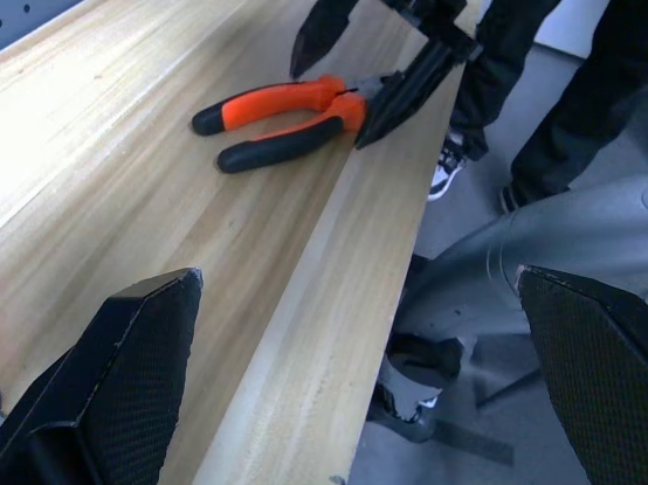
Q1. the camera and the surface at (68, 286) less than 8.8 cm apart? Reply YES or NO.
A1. NO

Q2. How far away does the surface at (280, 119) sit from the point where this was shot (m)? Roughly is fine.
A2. 0.30 m from the camera.

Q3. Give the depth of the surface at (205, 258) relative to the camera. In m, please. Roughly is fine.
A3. Its depth is about 0.24 m.

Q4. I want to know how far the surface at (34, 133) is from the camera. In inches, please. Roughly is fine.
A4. I'd say 10 in.

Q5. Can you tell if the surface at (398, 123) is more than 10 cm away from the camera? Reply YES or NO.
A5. YES

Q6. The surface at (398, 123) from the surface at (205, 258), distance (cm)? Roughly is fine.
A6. Just about 13 cm.

